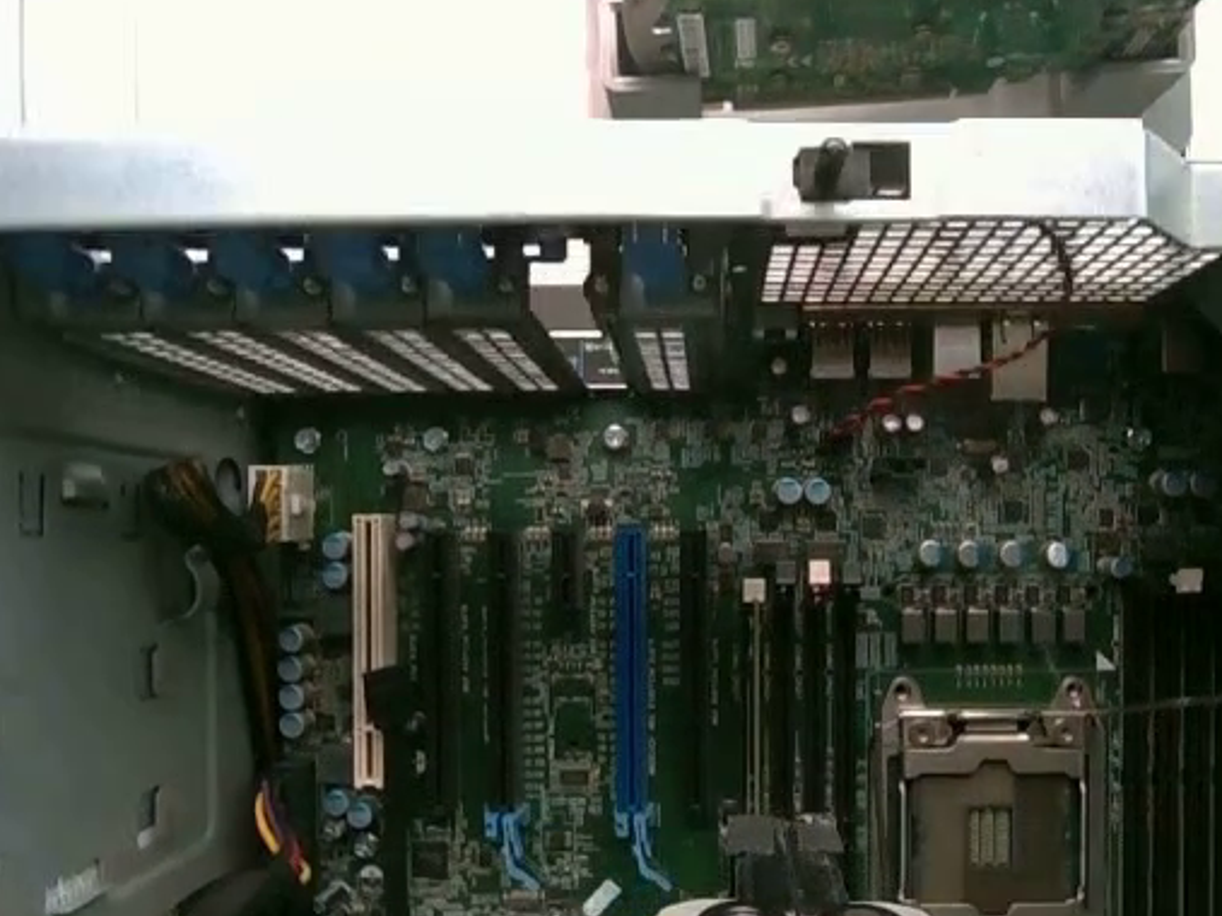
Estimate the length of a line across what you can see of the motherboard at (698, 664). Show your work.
Real span ≈ 27.3 cm
Opposite edges: (280, 698), (1121, 630)
Apparent span = √((1121 − 280)² + (698 − 630)²) = 844 px
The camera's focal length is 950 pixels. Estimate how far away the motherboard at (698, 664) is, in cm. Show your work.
Distance from the camera = focal length × real span ÷ apparent span = 950 × 27.3 ÷ 844 = 30.7 cm
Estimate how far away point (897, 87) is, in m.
0.301
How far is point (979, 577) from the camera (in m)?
0.309
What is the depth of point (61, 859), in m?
0.216
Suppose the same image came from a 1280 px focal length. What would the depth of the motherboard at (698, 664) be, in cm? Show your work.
Distance from the camera = focal length × real span ÷ apparent span = 1280 × 27.3 ÷ 844 = 41.4 cm
